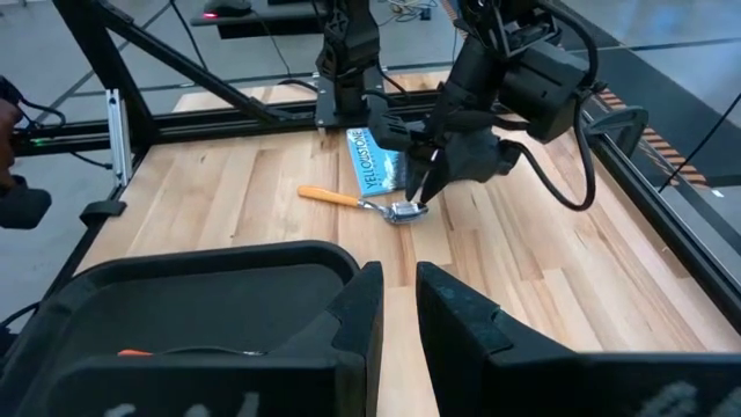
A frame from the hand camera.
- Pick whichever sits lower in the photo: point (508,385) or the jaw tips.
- In the photo, point (508,385) appears lower than the jaw tips.
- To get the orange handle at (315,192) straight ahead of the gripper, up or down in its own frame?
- It's down in the gripper's frame.
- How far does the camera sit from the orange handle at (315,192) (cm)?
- It's about 53.6 cm away.
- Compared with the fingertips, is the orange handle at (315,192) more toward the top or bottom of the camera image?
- The orange handle at (315,192) is nearer the top of the camera image than the fingertips.
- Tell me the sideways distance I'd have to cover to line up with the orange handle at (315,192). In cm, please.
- Close to 8.4 cm to the left.
